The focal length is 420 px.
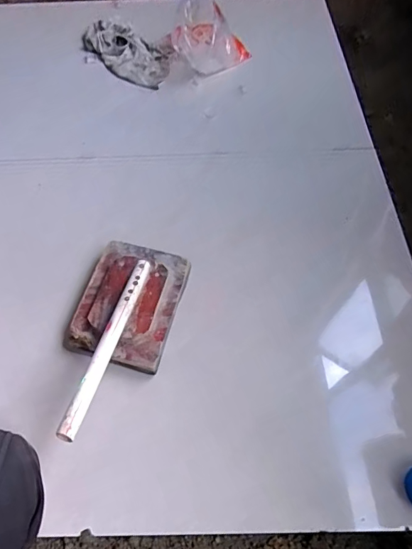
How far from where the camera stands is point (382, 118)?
1.061m

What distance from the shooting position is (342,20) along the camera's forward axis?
4.376 feet

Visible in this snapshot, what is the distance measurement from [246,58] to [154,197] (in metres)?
0.500

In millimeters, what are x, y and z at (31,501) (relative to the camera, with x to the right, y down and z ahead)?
(-218, 284, 465)

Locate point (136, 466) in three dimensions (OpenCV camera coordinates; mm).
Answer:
(-109, 303, 611)

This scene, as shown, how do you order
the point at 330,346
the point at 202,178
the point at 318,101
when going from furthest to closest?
the point at 318,101 → the point at 202,178 → the point at 330,346

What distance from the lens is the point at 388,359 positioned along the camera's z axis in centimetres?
72.0

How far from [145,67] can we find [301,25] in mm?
433

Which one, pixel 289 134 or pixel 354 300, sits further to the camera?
pixel 289 134

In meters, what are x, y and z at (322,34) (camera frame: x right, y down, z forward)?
(0.289, -0.602, 1.211)

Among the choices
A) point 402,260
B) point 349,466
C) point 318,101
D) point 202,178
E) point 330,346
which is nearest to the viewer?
point 349,466

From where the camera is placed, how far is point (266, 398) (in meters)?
0.680

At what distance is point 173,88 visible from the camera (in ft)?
3.580

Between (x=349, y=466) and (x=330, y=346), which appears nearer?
(x=349, y=466)

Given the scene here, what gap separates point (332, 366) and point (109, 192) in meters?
0.567

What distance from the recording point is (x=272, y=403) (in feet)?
2.211

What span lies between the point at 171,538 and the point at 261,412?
0.781 feet

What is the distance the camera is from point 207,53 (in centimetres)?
110.9

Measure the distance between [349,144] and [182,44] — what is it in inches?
19.47

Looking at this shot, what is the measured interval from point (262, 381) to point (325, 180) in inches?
18.23

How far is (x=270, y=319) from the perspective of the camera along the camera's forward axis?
75.2 cm

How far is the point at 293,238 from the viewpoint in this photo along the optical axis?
83.9cm
